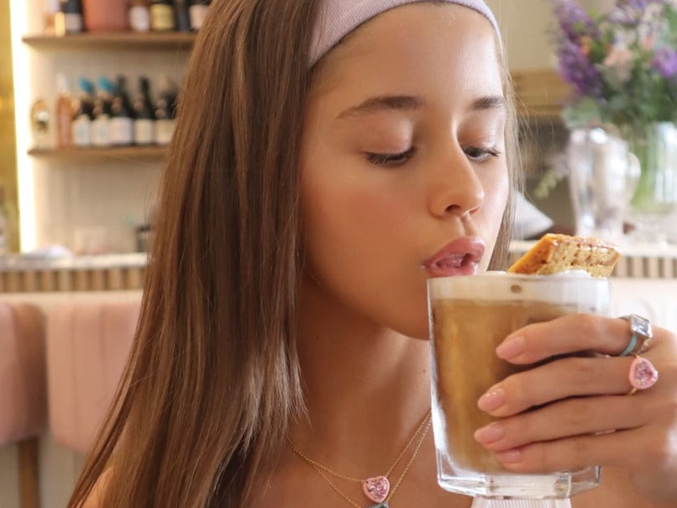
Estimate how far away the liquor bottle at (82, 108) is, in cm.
549.2
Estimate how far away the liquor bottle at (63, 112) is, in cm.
550.4
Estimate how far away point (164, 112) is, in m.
5.488
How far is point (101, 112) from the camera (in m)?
5.480
